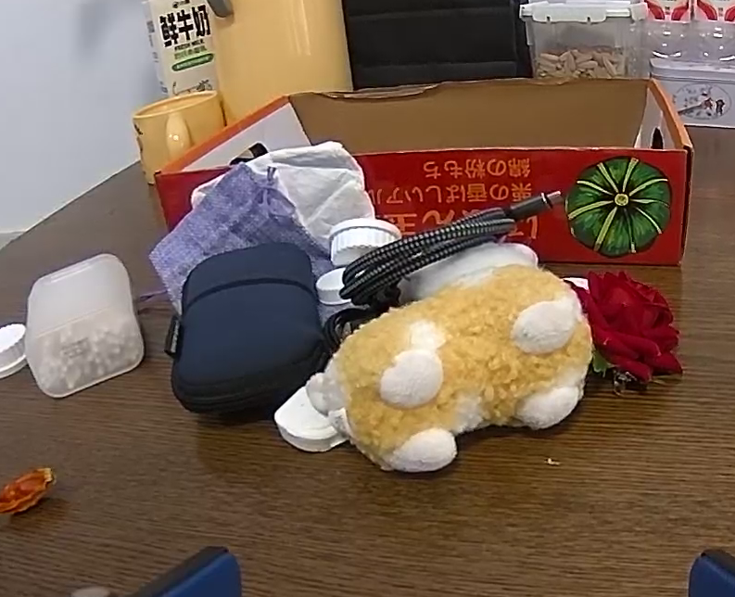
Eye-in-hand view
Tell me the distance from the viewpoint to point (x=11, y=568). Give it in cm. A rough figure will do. 24 cm or so.
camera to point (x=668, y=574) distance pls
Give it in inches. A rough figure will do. 7 in, roughly.
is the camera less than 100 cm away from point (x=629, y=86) Yep.
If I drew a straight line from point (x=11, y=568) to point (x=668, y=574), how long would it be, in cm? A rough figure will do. approx 25 cm
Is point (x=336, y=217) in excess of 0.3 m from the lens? Yep.
